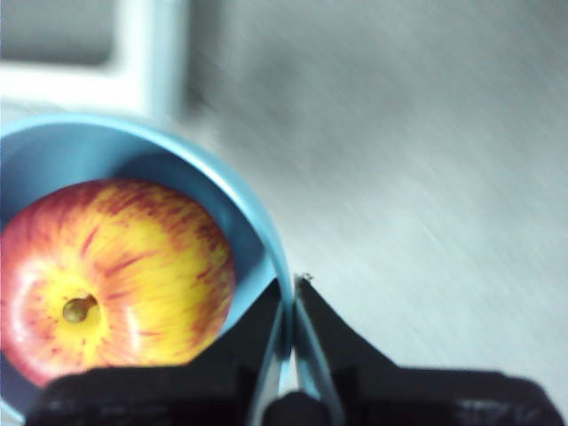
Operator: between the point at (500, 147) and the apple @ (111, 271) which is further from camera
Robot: the point at (500, 147)
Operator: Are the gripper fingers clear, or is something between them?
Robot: The rim of the blue container is between the fingers.
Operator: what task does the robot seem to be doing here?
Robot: Gripping or moving a bowl by its rim
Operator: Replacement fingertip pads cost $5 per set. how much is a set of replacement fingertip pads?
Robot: $5 per set
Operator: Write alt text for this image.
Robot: A black gripper holds the rim of a blue container with a red and yellow apple inside, above a blurry grey surface.
